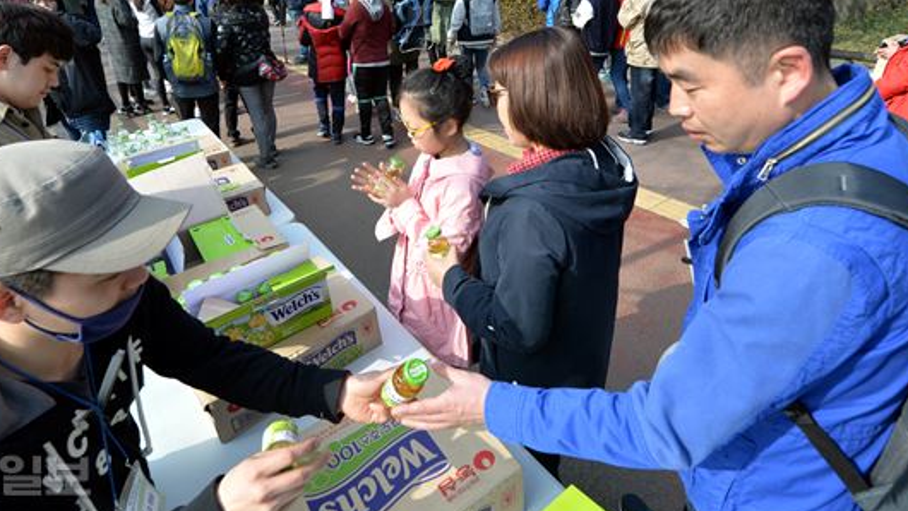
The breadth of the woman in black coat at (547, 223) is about 38 centimetres.
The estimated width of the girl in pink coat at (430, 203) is 33 centimetres.
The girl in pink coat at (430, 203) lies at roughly 173 centimetres from the camera.
